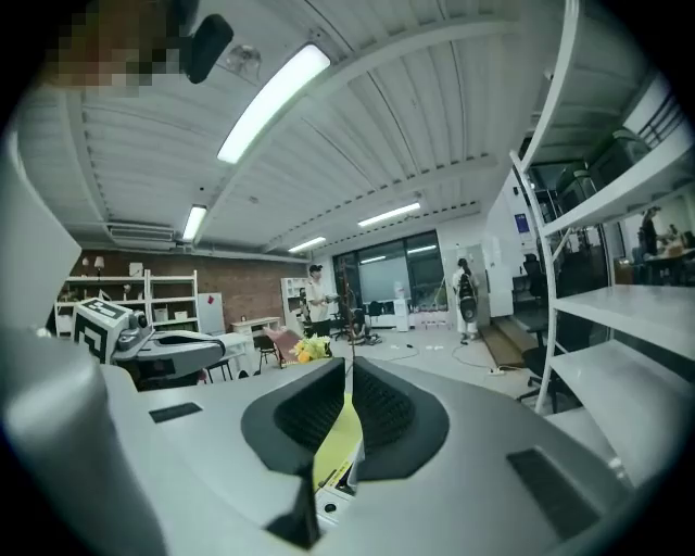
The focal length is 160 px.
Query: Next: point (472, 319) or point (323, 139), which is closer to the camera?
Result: point (323, 139)
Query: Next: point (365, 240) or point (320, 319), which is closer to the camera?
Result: point (320, 319)
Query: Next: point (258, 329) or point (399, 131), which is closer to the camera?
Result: point (399, 131)
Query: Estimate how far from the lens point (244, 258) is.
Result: about 4.19 m
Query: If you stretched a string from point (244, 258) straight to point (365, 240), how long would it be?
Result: about 3.56 m
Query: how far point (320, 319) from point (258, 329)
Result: about 2.39 m
